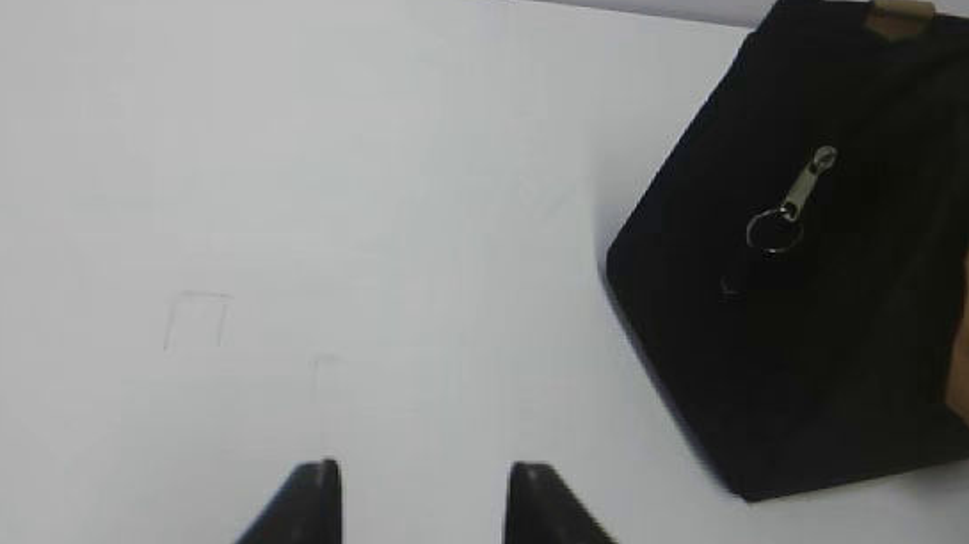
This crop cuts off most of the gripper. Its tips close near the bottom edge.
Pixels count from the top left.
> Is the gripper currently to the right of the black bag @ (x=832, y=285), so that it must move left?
no
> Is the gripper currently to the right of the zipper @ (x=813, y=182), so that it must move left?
no
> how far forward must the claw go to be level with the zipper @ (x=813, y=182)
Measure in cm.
24.7 centimetres more.
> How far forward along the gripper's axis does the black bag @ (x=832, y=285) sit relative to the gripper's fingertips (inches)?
8.9 inches or so.
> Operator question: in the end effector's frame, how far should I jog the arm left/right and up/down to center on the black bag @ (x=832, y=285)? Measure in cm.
Move 16.4 centimetres right and 4.7 centimetres down.
